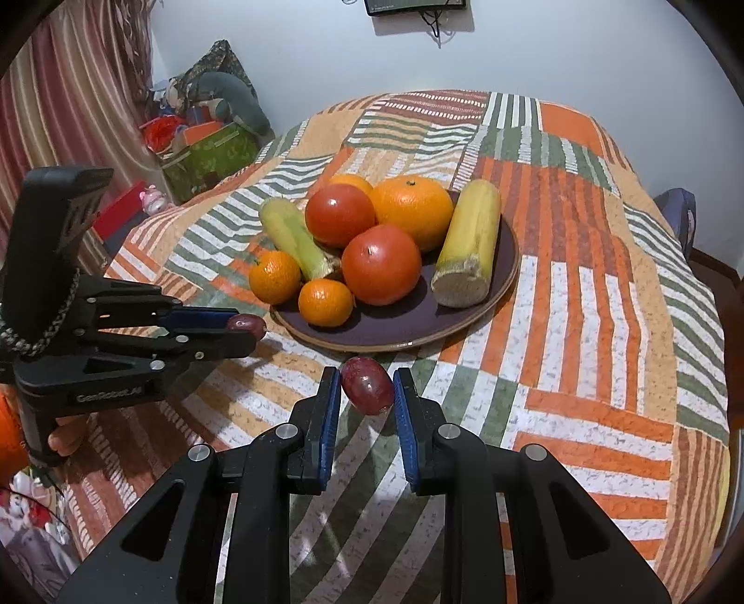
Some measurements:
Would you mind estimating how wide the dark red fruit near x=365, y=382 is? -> The dark red fruit near x=365, y=382: about 1.9 cm.
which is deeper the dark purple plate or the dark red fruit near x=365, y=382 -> The dark purple plate is farther.
